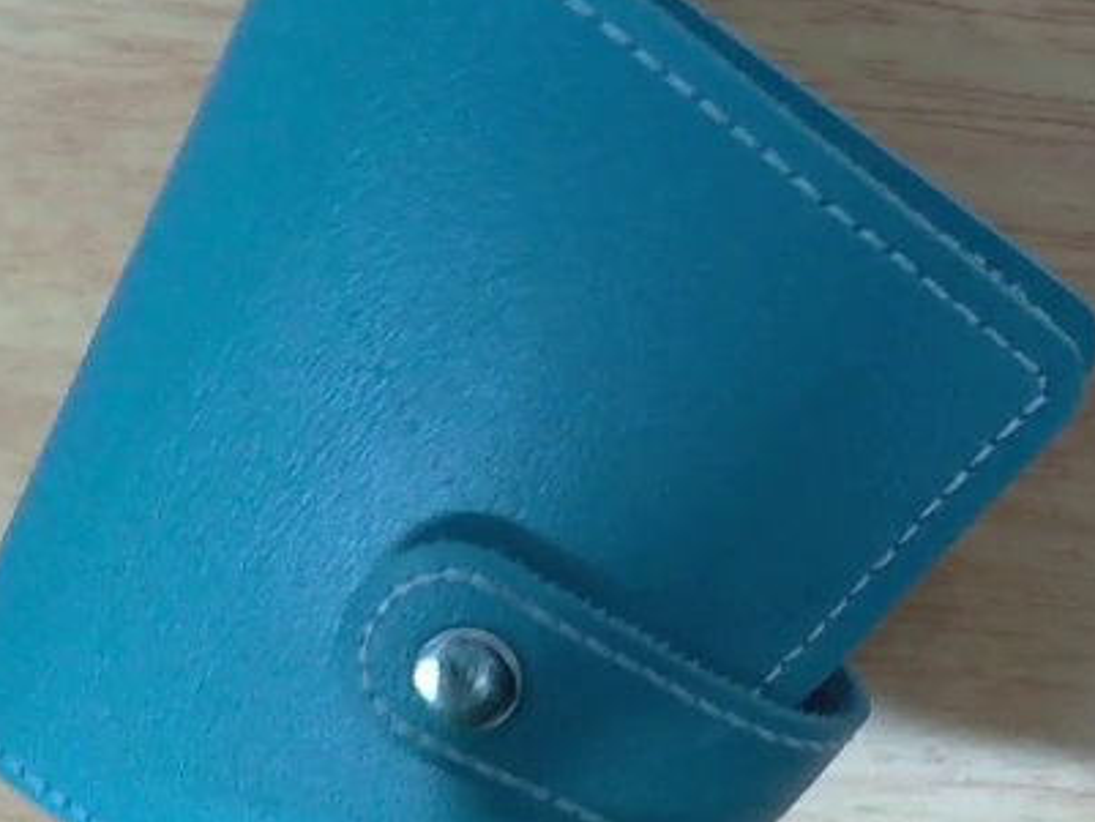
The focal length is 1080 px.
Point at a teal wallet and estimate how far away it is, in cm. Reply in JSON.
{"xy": [539, 391], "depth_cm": 8.8}
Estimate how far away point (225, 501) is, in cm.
9.6
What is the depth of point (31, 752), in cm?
11.3
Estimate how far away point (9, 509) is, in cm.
12.7
